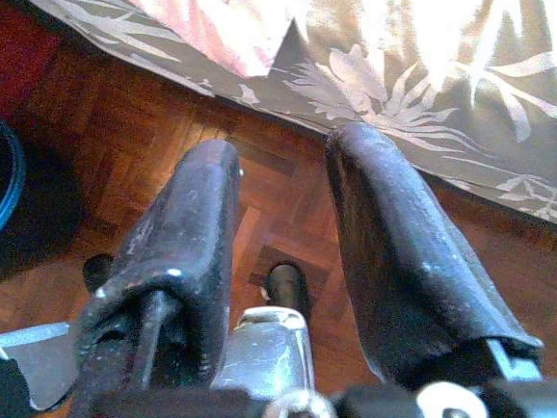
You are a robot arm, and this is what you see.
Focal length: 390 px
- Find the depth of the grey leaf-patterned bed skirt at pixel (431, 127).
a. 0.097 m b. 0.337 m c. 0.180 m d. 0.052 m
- b.
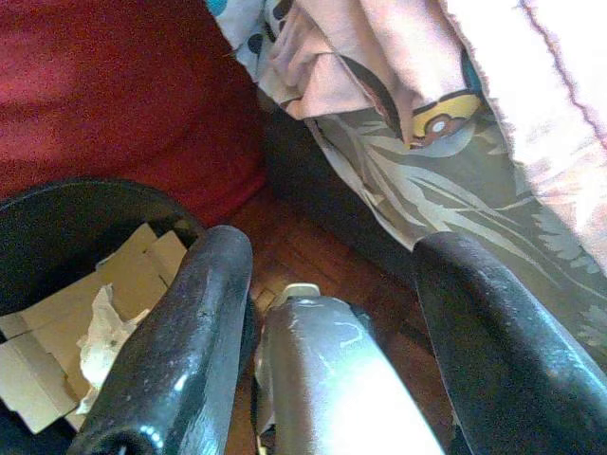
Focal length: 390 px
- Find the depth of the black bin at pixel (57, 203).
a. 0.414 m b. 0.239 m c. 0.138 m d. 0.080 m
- a.
